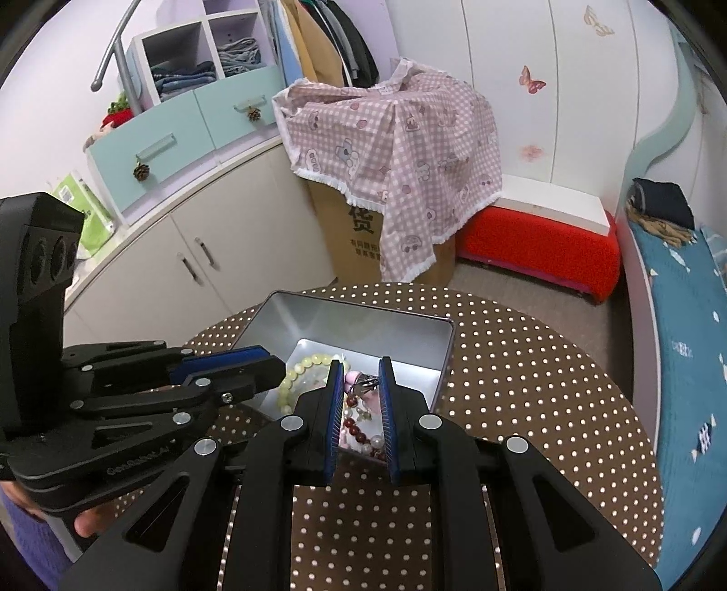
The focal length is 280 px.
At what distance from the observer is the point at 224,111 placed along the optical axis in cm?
69.4

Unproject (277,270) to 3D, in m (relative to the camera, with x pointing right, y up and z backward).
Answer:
(-0.298, 0.119, -1.009)

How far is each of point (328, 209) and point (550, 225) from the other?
2.871ft

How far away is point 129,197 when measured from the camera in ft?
1.839

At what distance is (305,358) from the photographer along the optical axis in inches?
9.45

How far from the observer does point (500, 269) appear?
4.078ft

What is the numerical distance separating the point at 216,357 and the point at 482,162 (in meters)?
1.143

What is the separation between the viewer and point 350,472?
172 millimetres

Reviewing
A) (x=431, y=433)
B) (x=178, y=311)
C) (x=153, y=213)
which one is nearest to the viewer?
(x=431, y=433)

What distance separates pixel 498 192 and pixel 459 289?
47.3 centimetres

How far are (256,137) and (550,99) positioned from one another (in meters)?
1.236

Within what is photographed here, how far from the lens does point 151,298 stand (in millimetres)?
630

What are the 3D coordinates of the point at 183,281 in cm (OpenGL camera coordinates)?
(-50.9, 6.1, -70.8)

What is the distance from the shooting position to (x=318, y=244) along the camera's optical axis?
45.22 inches

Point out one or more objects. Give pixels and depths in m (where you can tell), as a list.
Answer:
- open silver tin box (345, 318): 0.203 m
- pink checked cloth (400, 172): 0.650 m
- round polka-dot table (522, 387): 0.185 m
- pale yellow-green bead bracelet (296, 372)
- small dark hair clip (365, 384): 0.126 m
- blue sheet (685, 345)

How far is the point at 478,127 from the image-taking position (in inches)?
33.87

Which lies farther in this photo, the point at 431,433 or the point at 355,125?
the point at 355,125

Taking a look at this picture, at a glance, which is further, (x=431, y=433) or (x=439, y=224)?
(x=439, y=224)
